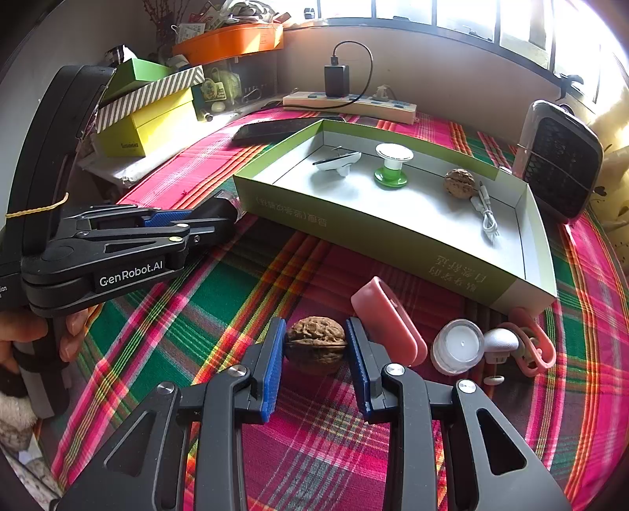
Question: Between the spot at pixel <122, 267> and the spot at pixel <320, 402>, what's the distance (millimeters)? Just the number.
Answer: 109

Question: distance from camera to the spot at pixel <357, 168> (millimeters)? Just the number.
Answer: 233

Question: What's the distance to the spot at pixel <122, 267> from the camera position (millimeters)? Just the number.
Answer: 75

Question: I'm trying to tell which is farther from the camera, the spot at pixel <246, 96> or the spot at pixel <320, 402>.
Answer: spot at pixel <246, 96>

